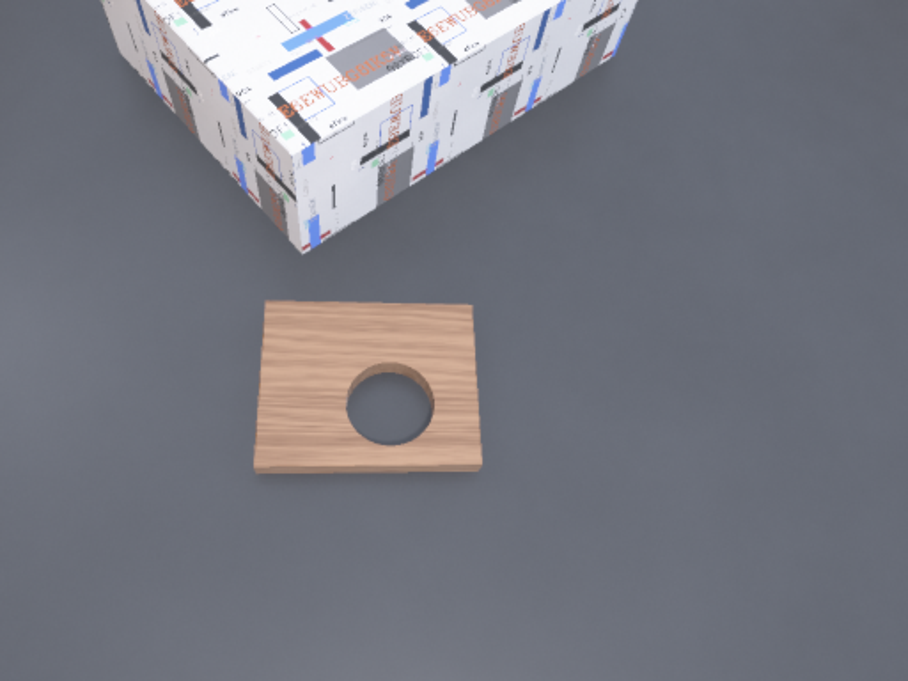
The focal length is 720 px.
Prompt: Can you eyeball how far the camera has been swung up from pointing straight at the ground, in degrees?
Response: 26

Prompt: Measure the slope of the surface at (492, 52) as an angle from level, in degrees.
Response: 89

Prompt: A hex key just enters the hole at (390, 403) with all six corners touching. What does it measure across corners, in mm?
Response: 34

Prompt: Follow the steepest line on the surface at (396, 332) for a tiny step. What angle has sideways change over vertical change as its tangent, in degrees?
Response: 90

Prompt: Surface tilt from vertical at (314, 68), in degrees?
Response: 90

